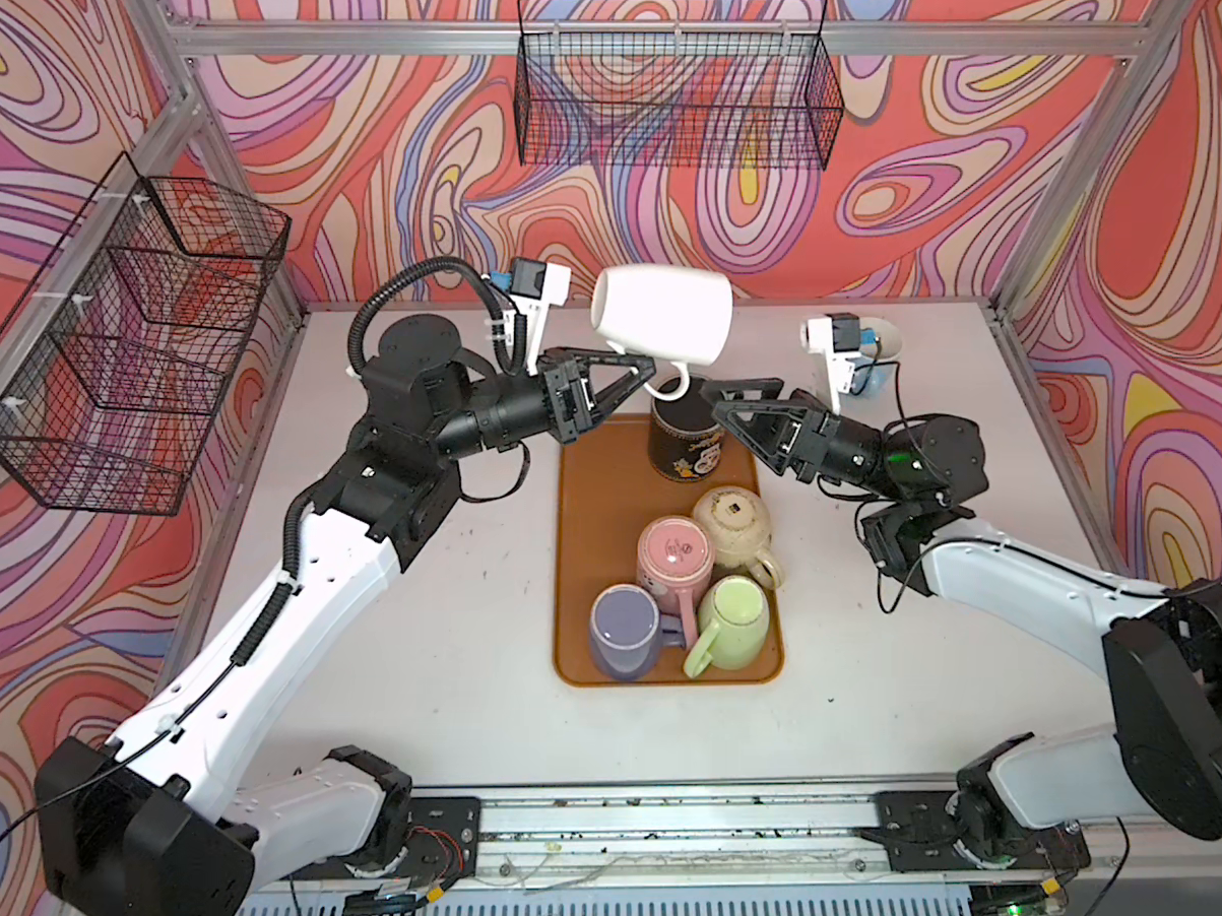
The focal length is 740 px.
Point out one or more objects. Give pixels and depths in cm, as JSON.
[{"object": "beige speckled mug", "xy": [737, 521], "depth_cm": 88.2}, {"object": "pink mug", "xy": [676, 551], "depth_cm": 83.1}, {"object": "purple mug", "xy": [627, 624], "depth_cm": 81.2}]
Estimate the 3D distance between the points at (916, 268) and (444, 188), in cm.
77.1
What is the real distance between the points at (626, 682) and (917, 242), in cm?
81.0
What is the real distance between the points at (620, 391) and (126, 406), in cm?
52.4
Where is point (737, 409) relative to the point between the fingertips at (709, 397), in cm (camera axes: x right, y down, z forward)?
1.9, 0.9, -4.0
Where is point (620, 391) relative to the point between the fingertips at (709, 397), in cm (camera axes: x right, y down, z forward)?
-8.1, -0.6, -5.2
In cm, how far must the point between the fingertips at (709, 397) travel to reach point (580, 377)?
13.7
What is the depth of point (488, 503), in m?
0.609
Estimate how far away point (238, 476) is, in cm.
107.7
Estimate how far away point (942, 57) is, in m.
0.965
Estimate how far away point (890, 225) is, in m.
1.159
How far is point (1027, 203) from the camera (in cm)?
112.9
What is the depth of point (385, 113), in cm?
101.0
